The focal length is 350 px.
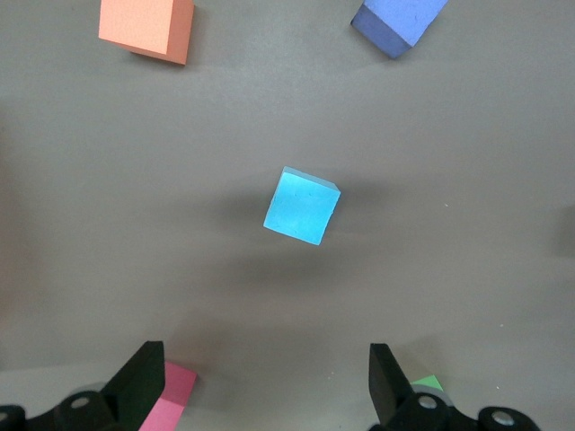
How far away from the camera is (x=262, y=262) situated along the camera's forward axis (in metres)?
0.425

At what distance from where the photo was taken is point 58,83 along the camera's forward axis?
0.368m

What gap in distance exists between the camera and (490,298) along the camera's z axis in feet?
1.455

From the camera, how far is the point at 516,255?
16.87 inches

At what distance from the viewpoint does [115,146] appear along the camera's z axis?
38.7 centimetres

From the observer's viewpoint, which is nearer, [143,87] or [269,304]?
[143,87]

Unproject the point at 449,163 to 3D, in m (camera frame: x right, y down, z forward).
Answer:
(0.183, -0.064, 0.398)

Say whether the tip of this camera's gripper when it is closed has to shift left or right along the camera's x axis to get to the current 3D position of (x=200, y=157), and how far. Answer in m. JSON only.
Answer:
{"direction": "left", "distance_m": 0.090}

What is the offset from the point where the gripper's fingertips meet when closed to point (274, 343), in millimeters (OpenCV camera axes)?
(-10, 100, 291)

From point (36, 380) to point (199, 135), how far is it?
1.312 feet

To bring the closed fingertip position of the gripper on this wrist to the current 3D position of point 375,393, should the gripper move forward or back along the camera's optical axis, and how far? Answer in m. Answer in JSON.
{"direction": "back", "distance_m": 0.027}

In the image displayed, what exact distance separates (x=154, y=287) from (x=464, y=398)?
1.469 ft

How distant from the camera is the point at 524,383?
479mm

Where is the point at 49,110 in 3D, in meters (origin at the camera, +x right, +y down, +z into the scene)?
(-0.262, -0.118, 0.375)

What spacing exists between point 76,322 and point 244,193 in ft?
0.910

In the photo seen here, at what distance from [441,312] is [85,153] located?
47.0 cm

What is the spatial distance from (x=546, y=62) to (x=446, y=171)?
0.150 metres

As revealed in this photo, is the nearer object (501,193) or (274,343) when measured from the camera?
(501,193)

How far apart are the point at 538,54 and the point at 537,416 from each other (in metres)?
0.482

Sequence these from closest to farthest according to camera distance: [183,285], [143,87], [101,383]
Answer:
1. [143,87]
2. [183,285]
3. [101,383]

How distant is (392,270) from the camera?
431 millimetres

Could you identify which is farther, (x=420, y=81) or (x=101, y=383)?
(x=101, y=383)

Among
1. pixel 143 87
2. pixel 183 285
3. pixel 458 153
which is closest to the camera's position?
pixel 143 87

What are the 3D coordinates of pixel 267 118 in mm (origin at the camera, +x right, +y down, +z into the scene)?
(-25, -111, 381)

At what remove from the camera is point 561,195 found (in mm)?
409

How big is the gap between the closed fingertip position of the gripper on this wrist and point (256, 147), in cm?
26.8

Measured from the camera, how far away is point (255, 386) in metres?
0.472
